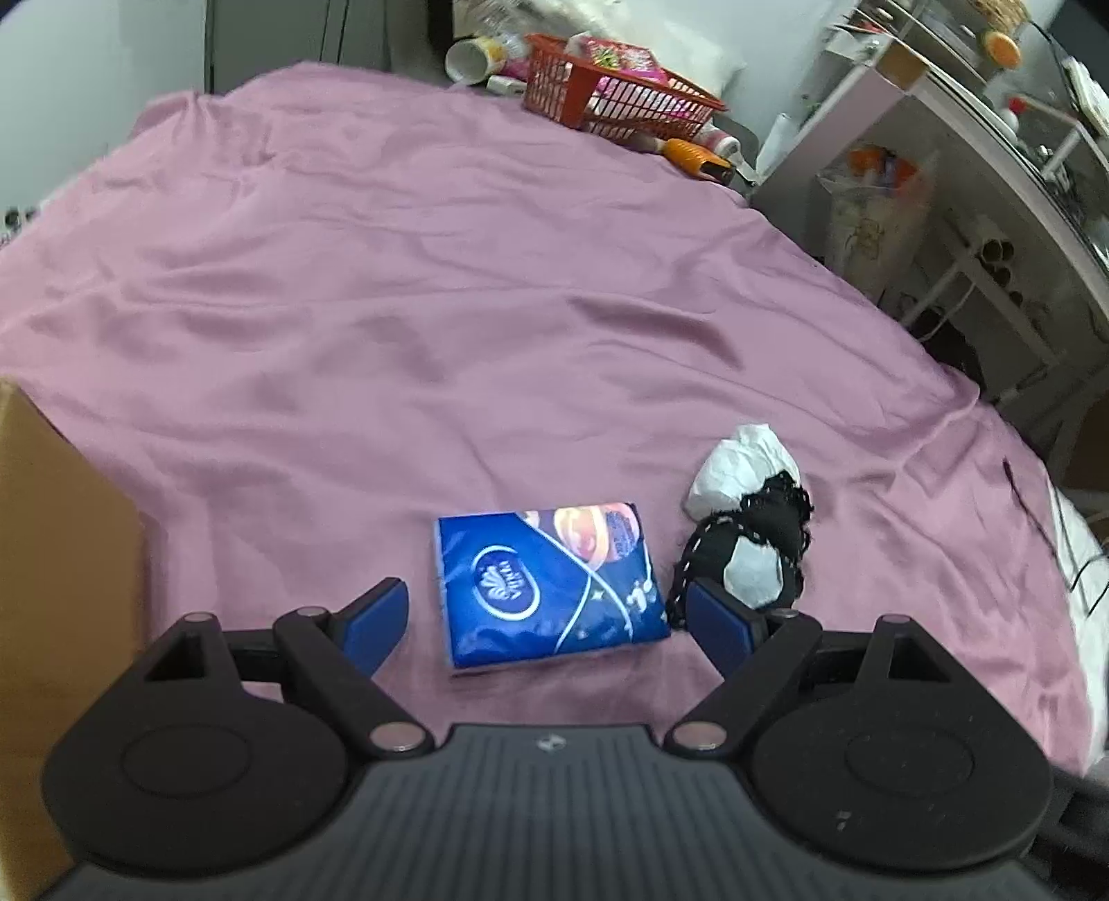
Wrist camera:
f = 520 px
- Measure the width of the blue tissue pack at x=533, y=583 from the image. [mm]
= 69
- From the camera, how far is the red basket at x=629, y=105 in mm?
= 409
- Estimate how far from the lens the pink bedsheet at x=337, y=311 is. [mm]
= 215
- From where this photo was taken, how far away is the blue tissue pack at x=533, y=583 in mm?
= 158
